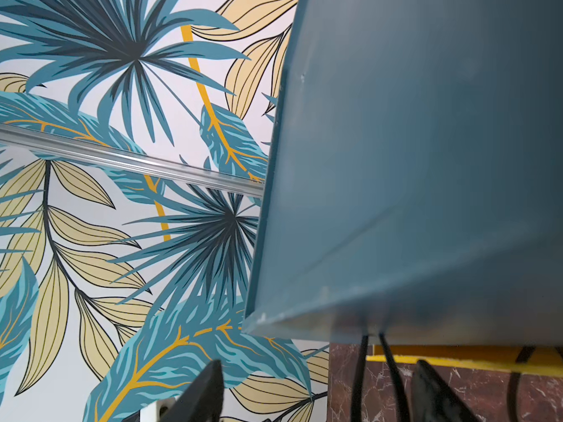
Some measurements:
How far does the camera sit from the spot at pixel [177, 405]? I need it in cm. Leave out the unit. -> 7.7
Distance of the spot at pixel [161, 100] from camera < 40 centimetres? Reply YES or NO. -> NO
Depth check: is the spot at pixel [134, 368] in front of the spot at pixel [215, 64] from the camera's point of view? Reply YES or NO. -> NO
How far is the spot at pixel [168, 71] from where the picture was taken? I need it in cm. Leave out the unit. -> 52.9
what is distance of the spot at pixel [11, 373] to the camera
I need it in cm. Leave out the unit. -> 58.4
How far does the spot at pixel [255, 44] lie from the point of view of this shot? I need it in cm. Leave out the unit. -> 45.2
